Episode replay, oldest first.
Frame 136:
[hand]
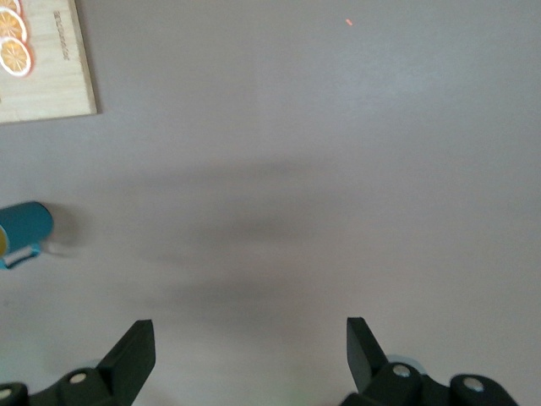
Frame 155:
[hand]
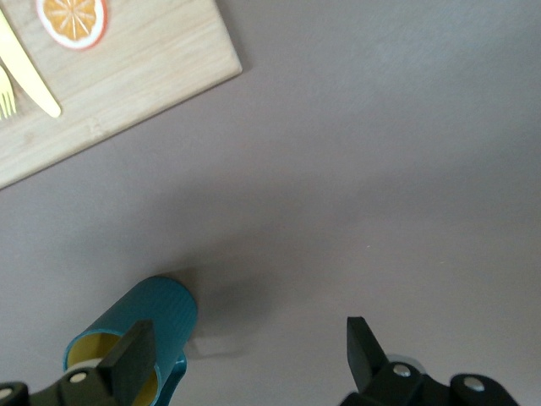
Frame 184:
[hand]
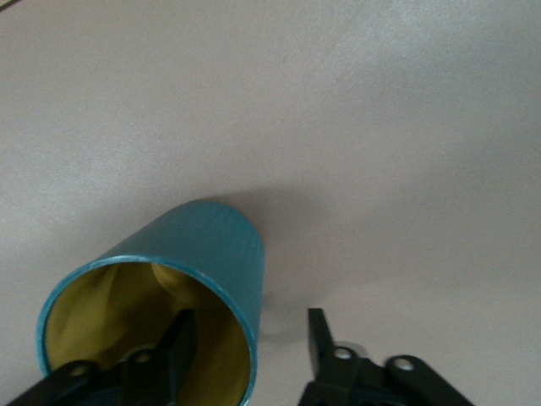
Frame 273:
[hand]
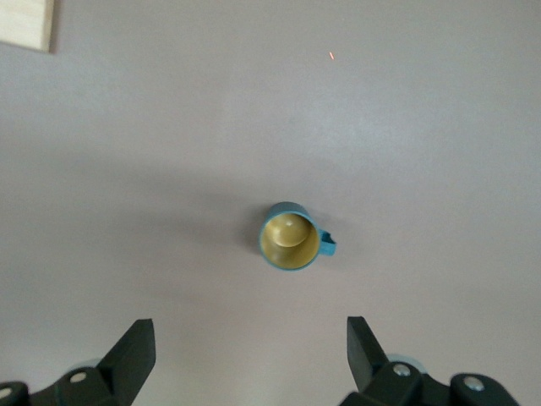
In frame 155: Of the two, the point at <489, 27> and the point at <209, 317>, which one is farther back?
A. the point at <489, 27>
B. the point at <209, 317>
B
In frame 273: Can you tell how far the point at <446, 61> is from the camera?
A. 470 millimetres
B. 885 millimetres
A
